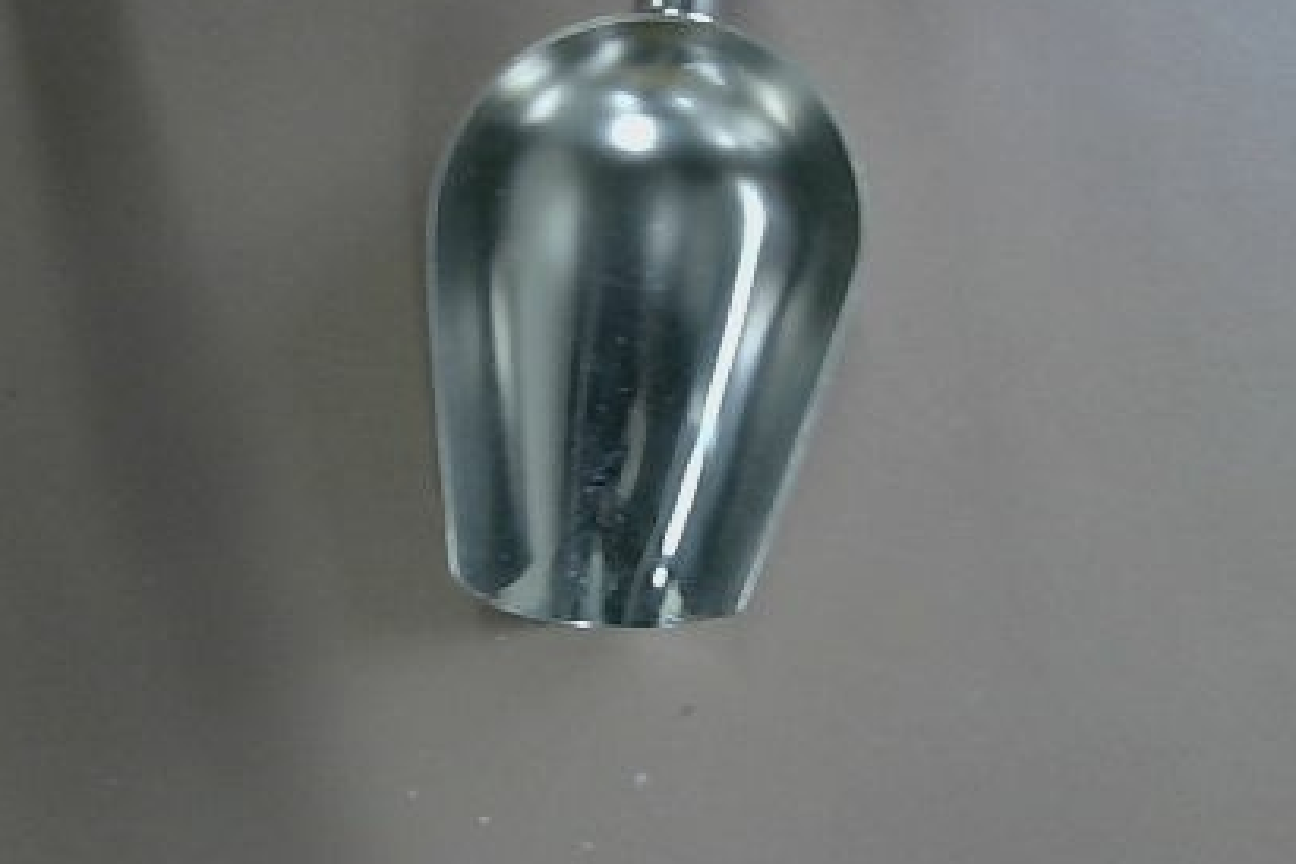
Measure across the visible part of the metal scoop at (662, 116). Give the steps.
Real span ~ 7.9 cm
Endpoints: (471, 116), (830, 116)
Apparent span = 830 - 471 = 359 px
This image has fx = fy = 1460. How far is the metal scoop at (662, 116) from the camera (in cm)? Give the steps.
Distance from the camera = focal length * real span / apparent span = 1460 * 7.9 / 359 = 32.1 cm
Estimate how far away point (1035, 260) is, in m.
0.373
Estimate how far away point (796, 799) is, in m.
0.369
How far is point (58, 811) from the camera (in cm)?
35.2
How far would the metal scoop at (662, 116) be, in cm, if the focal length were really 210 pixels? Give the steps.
Distance from the camera = focal length * real span / apparent span = 210 * 7.9 / 359 = 4.6 cm
